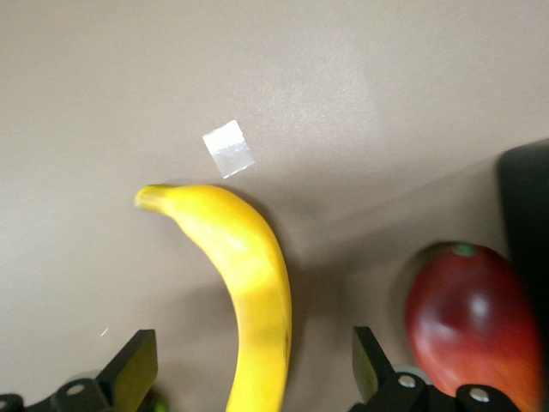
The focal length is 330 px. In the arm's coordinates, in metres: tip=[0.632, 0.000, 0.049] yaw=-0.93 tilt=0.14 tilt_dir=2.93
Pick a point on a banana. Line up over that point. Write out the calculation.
Banana: at (250, 282)
Going straight down, the gripper lands at: (263, 313)
Offset right in the picture ≈ -0.007 m
Offset up in the picture ≈ 0.018 m
Picture right, in the arm's axes = (cos(yaw), sin(yaw)) = (cos(-0.93), sin(-0.93)) = (0.598, -0.802)
Picture up, in the arm's axes = (-sin(yaw), cos(yaw)) = (0.802, 0.598)
Move = offset right × picture right + offset up × picture up = -0.007 × (0.598, -0.802) + 0.018 × (0.802, 0.598) = (0.010, 0.016) m
Goal = tip + move = (0.632, 0.000) + (0.010, 0.016) = (0.642, 0.016) m
Length of the move = √(0.010² + 0.016²) = 0.019 m
Lined up already (within 0.02 m)? 0.019 < 0.02, so yes
